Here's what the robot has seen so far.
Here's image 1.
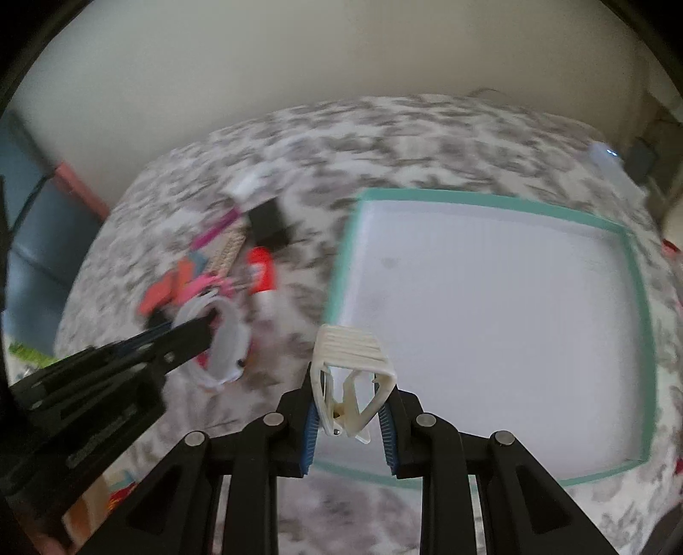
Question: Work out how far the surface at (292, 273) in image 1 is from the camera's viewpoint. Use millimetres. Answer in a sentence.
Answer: As far as I can tell, the surface at (292, 273) in image 1 is 253 mm from the camera.

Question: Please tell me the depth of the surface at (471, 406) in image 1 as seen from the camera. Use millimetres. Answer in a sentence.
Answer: As far as I can tell, the surface at (471, 406) in image 1 is 164 mm from the camera.

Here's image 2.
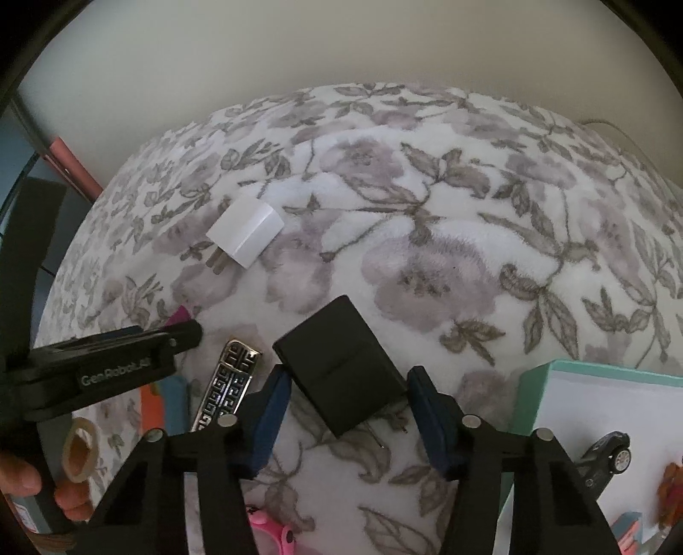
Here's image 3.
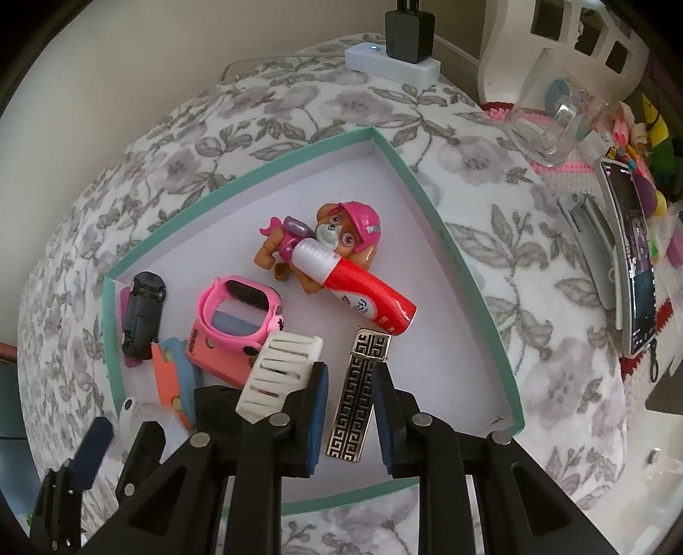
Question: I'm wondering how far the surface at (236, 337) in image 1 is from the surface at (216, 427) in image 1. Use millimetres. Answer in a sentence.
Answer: The distance of the surface at (216, 427) in image 1 from the surface at (236, 337) in image 1 is about 109 mm.

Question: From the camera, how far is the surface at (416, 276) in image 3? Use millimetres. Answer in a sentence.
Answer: As far as I can tell, the surface at (416, 276) in image 3 is 170 mm from the camera.

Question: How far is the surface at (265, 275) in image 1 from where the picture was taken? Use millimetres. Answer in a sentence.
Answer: Measured from the camera, the surface at (265, 275) in image 1 is 237 mm away.

